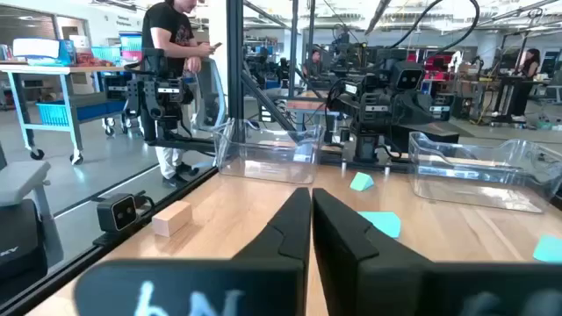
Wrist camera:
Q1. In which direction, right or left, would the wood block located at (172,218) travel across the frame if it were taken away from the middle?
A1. Left.

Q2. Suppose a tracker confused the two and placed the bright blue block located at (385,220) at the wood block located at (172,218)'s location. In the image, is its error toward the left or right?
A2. Left.

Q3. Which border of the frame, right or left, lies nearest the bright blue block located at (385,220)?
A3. Right.

